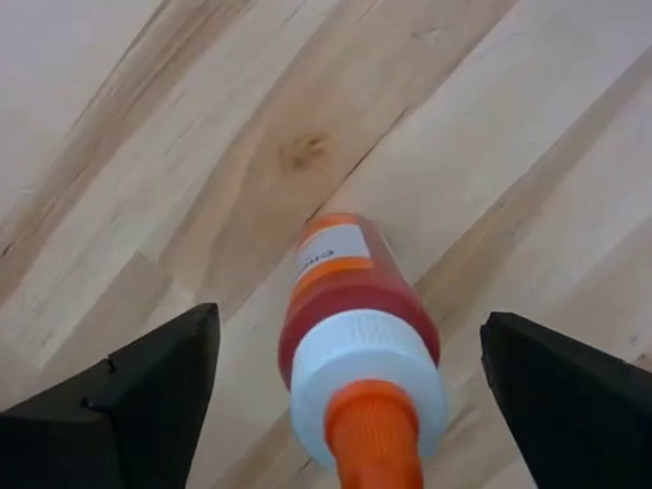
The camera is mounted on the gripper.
What's the depth of the spot at 264,435 in this frame? [cm] Just the number. 18.6
how far between the spot at 23,188 and the spot at 88,218
[cm] Just the number. 2.5
From the camera, how far is the spot at 23,188? [cm] Just the number. 15.6
Guess how far the spot at 610,295 is from the lens. [cm] Just the number. 17.1
